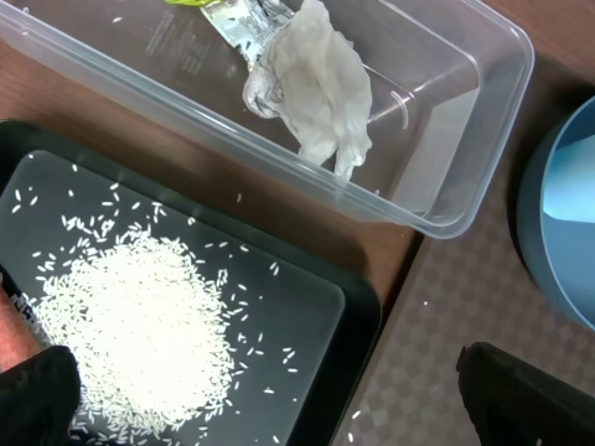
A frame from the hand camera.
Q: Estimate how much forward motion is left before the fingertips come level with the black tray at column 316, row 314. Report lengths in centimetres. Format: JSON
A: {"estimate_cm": 16.7}
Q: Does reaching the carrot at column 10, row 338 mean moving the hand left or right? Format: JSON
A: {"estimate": "left"}
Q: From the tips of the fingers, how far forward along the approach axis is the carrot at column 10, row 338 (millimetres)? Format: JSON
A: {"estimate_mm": 115}
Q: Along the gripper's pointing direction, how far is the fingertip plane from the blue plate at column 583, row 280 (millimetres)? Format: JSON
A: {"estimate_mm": 210}
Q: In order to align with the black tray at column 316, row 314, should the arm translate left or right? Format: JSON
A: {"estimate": "right"}
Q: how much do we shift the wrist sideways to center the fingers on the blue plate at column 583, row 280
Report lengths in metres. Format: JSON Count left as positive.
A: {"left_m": -0.268}
